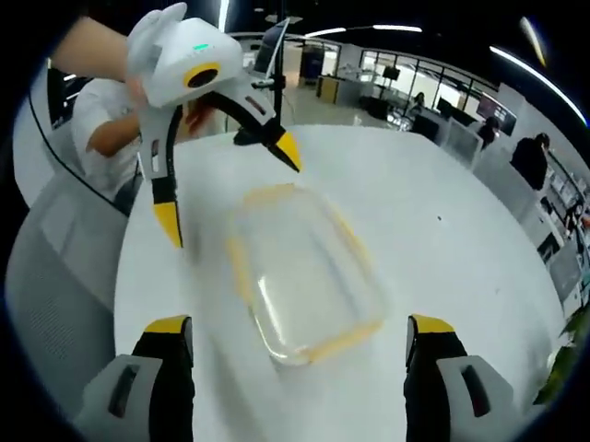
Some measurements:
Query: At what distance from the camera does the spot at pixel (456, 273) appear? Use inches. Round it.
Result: 10
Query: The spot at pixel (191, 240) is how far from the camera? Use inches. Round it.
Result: 10
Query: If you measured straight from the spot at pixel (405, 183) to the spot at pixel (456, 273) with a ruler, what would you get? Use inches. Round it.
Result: 10
